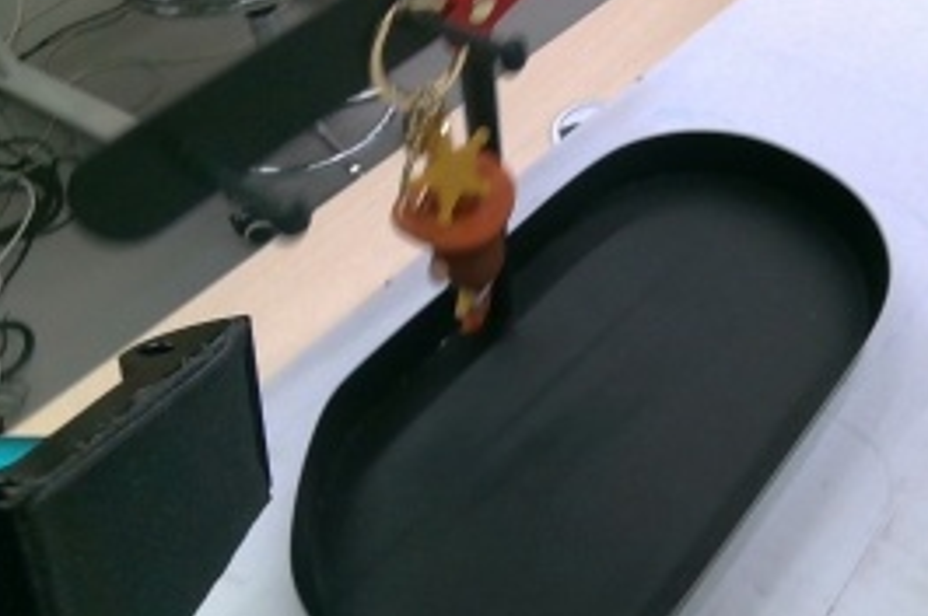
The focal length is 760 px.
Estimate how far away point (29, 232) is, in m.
1.303
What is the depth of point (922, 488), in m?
0.302
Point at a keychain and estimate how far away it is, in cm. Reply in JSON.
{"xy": [453, 204], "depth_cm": 24.0}
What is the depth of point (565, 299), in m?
0.365
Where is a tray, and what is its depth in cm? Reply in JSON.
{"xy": [593, 481], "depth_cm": 30.7}
